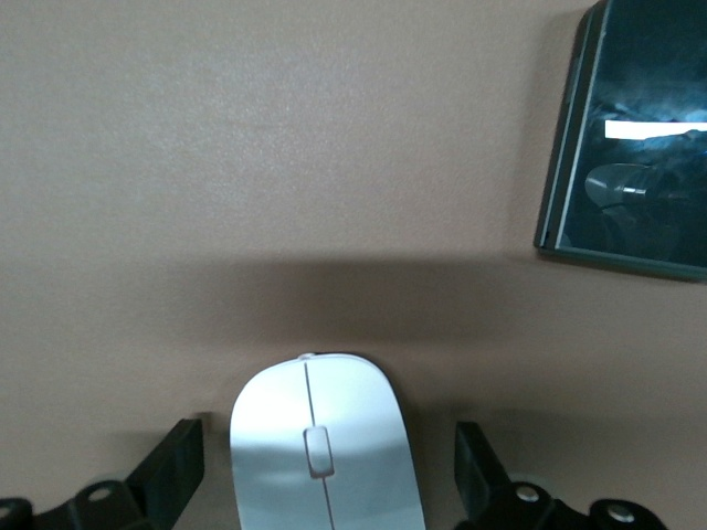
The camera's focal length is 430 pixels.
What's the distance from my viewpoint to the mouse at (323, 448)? 0.142 metres
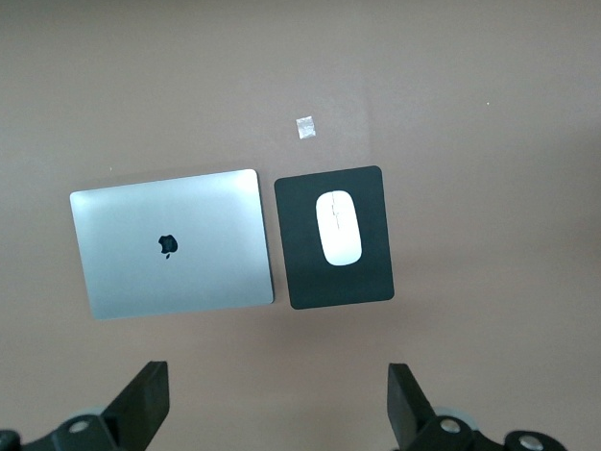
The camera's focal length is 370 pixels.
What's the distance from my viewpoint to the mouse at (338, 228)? 0.573 metres
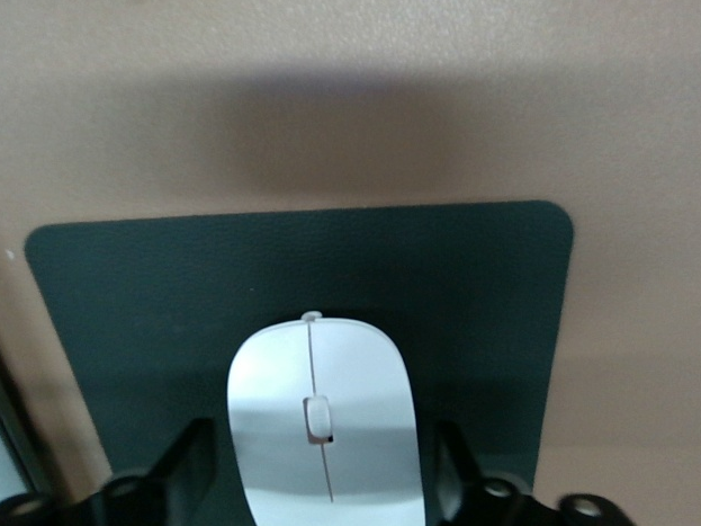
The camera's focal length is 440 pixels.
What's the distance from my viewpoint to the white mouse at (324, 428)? 0.133 metres
